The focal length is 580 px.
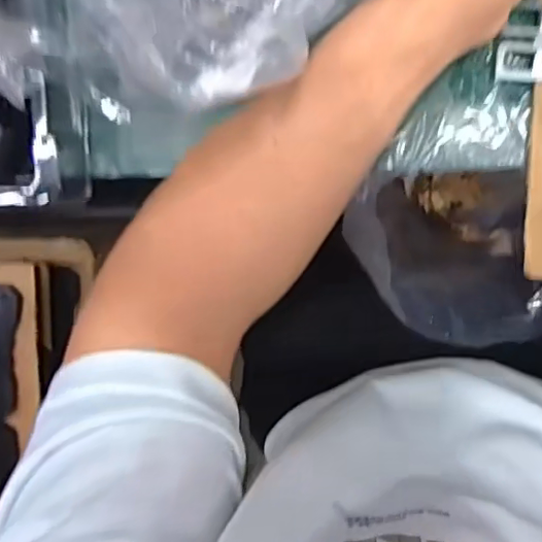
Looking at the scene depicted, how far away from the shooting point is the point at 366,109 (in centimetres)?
27.2

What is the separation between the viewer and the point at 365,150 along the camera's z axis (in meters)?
0.296

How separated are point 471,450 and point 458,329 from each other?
0.266ft

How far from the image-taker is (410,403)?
0.396m

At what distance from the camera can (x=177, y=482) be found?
10.24 inches

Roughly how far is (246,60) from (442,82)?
143 millimetres

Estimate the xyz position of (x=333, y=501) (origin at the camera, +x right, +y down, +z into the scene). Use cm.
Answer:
(3.5, 11.7, 31.0)

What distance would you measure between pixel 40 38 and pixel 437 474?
0.308 metres

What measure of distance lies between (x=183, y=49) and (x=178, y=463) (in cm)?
16.9

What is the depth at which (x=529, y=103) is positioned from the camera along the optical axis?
0.308m

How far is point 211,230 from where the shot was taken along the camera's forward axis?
0.294m

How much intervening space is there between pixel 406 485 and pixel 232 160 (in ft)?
0.693

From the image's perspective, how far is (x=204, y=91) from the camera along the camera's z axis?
0.229m

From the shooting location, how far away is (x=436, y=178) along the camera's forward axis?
0.645m

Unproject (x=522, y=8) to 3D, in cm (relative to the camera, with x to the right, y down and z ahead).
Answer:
(14.3, -15.0, 30.1)

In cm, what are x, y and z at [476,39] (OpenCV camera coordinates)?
(9.8, -11.1, 25.8)

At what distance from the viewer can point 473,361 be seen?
45.7cm
